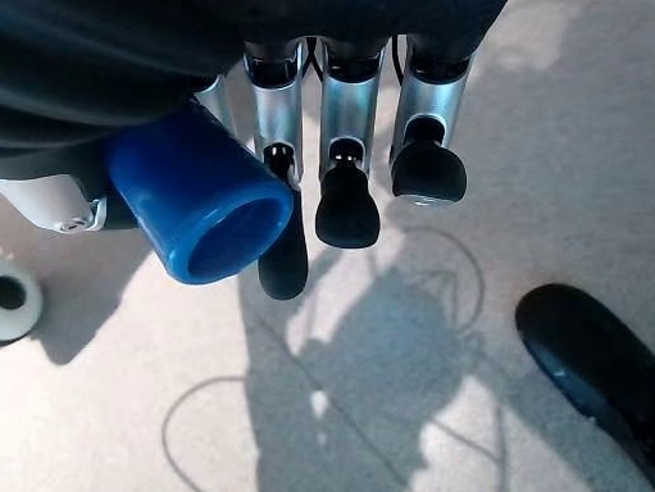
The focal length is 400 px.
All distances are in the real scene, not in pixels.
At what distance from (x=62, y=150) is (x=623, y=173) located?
455mm

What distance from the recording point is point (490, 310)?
1.300 ft

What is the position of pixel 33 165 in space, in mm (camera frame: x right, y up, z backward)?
(-47, 13, -62)

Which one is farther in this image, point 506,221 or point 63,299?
point 63,299

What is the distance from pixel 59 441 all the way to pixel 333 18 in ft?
1.767

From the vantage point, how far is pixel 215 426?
41.2 centimetres

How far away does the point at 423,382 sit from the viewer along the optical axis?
39.4 cm

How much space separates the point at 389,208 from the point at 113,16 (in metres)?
0.400

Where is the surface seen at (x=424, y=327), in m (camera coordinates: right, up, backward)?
(0.094, -0.079, -0.403)

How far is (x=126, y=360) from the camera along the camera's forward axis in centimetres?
44.4

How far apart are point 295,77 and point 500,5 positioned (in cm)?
5.8

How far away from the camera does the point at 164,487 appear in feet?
1.319

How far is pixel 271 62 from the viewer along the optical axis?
10.8cm

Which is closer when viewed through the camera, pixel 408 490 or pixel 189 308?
pixel 408 490

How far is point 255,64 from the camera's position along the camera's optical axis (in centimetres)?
11.2

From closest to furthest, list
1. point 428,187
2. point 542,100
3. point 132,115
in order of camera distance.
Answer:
point 132,115, point 428,187, point 542,100

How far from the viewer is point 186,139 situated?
0.071 m
